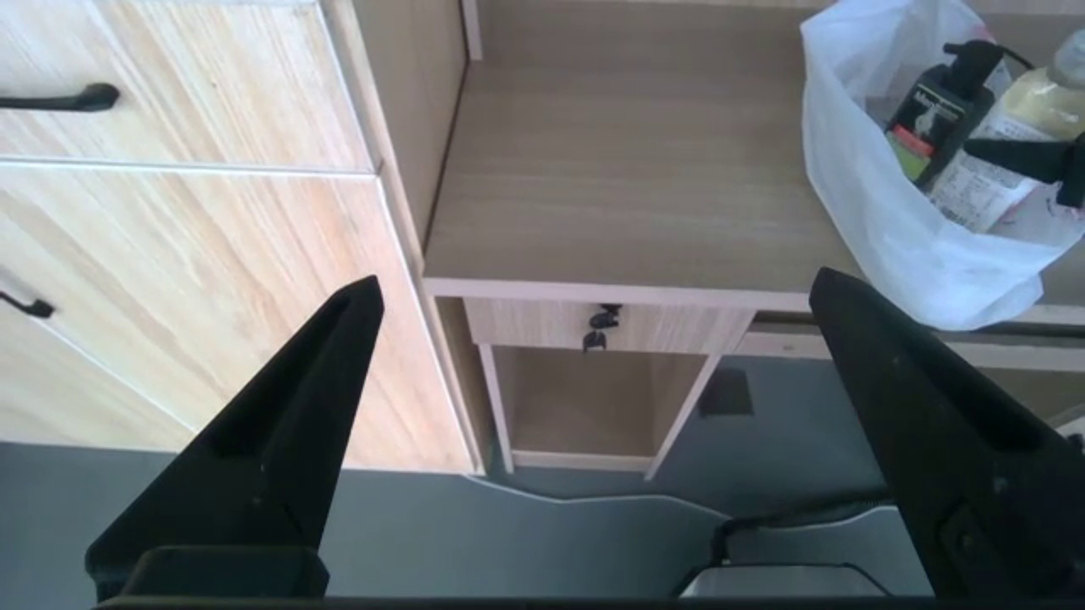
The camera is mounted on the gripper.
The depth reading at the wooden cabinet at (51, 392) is eighty-five centimetres.
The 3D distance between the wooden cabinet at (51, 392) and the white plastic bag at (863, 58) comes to one hundred eighteen centimetres.
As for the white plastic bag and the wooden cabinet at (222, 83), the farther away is the white plastic bag.
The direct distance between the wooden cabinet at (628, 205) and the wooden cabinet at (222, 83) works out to thirty-five centimetres.
